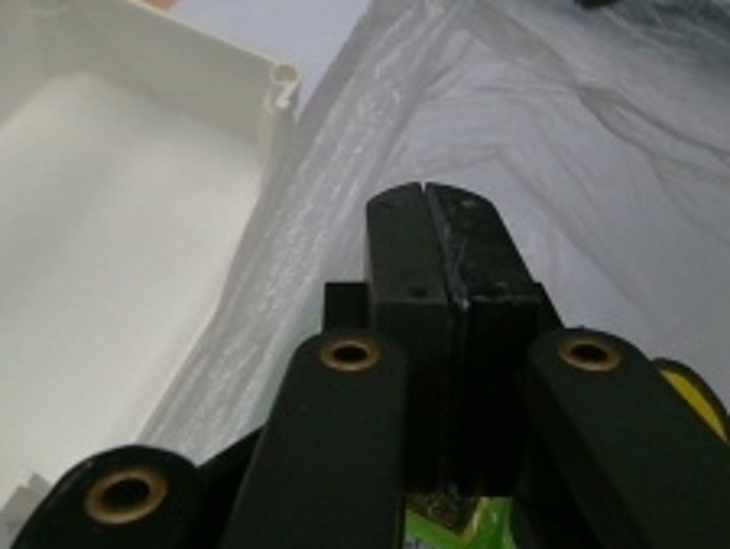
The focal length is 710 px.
[request] If I'm looking through this camera, how far away is point 147,219?
[reply] 44.2 centimeters
[request] delta depth point 121,391 vs point 627,446?
[reply] 32.6 centimeters
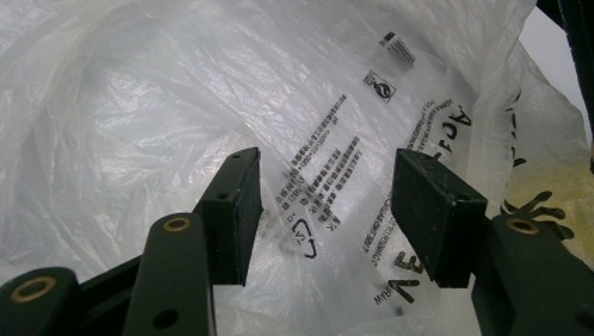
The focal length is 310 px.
[request] If I'm looking through this camera, how far away is point 91,228?
[reply] 10.5 centimeters
[request] delta depth point 416,60 vs point 343,280?
[reply] 9.2 centimeters
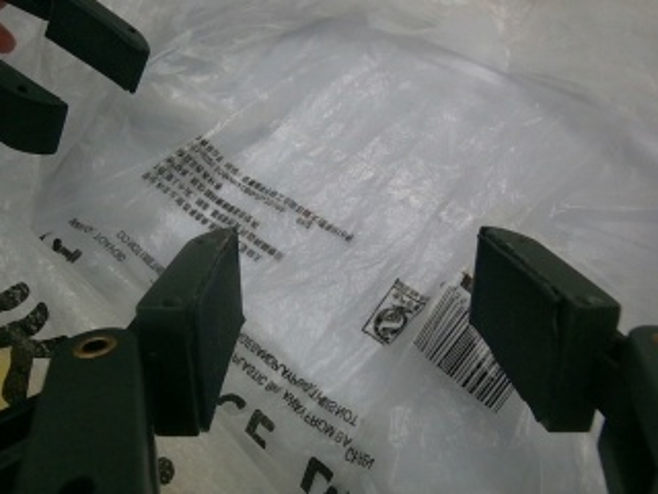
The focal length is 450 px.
[request] If I'm looking through this camera, how far away is point 247,276?
[reply] 16.8 centimeters
[request] delta depth point 525,68 vs point 233,243?
[reply] 8.6 centimeters
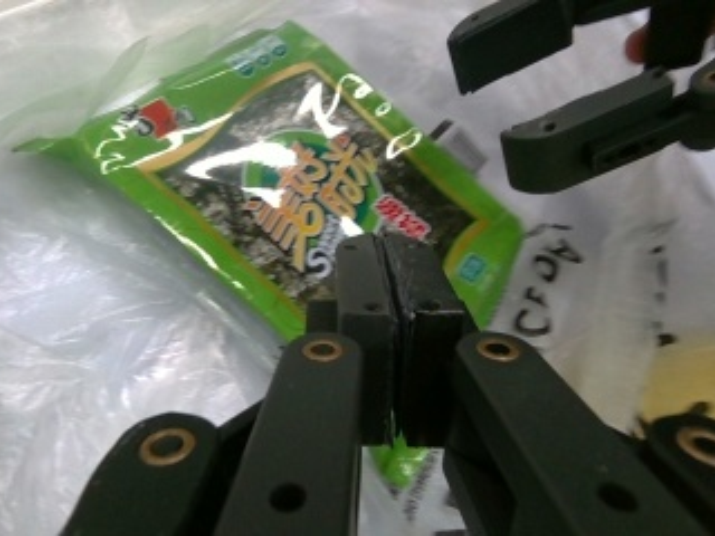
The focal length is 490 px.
[request] If I'm looking through this camera, how far away is point 244,88?
[reply] 17.0 centimeters
[request] delta depth point 211,333 vs point 316,454?
[reply] 9.9 centimeters
